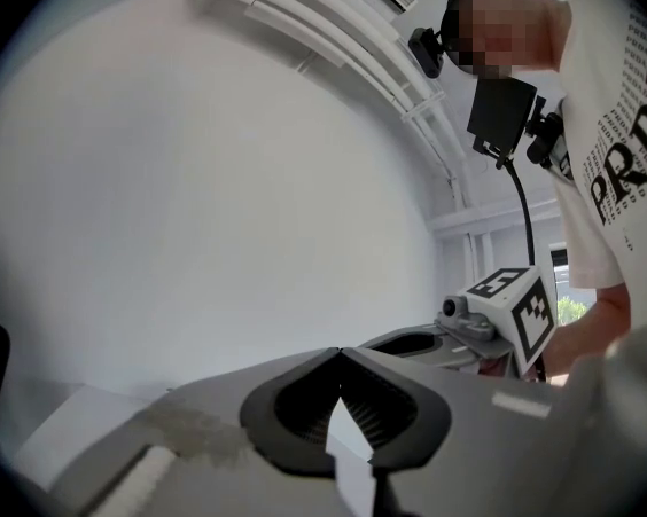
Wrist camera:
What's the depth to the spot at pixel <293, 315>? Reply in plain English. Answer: The range from the camera to the spot at pixel <293, 315> is 740 mm.
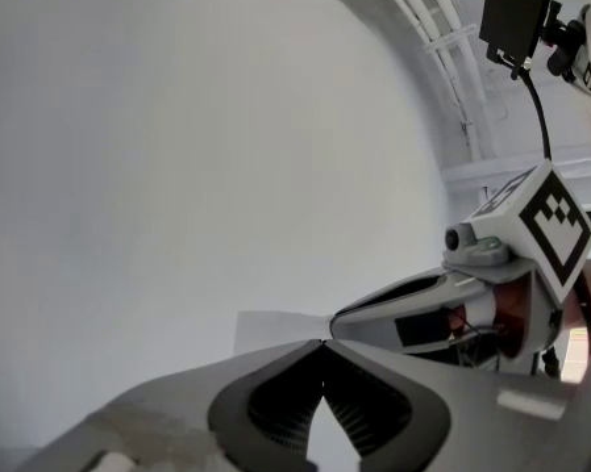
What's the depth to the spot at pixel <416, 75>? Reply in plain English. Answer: The range from the camera to the spot at pixel <416, 75> is 1388 mm.
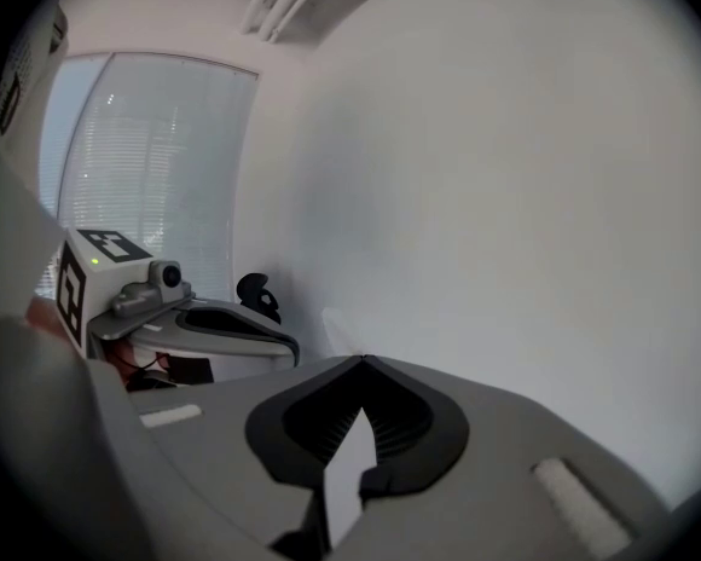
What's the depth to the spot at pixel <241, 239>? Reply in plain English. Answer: The range from the camera to the spot at pixel <241, 239> is 1007 mm.
